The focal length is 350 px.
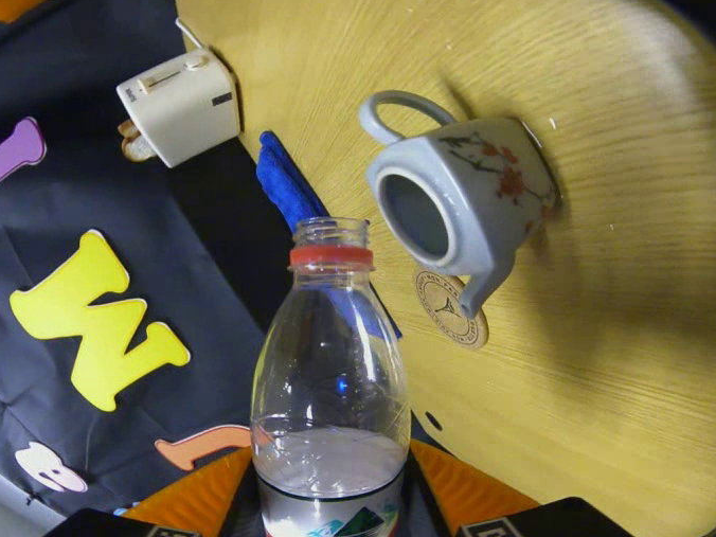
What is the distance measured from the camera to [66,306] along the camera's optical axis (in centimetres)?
47.5

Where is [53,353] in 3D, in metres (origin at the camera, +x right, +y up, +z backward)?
(-0.647, -0.182, -0.472)

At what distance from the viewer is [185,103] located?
39.9 centimetres

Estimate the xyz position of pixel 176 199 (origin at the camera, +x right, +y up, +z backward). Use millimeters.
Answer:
(-324, 151, -535)

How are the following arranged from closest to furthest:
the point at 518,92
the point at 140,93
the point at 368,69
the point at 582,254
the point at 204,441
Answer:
the point at 518,92
the point at 582,254
the point at 368,69
the point at 140,93
the point at 204,441

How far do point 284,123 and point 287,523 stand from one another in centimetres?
46.4

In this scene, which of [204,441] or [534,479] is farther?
[204,441]

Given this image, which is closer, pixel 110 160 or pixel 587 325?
pixel 587 325

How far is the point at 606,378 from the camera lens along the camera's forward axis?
6.54 inches

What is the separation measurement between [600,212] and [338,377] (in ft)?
0.482

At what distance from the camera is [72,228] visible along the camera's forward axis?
46.3cm

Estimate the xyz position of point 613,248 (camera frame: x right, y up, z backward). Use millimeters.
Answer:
(128, 16, -132)

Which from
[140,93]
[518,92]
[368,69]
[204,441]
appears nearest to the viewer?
[518,92]

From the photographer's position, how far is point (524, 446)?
11.74 inches

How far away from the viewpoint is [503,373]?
0.922 feet

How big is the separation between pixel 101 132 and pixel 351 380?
0.703 metres

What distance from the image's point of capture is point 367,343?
101mm

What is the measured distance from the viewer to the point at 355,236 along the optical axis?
0.357 feet

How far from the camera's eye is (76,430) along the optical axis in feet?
1.635

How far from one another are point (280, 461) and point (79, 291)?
647mm

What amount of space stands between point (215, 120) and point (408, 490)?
57.0 cm

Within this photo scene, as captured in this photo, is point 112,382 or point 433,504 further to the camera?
point 112,382

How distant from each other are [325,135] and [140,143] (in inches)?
16.36
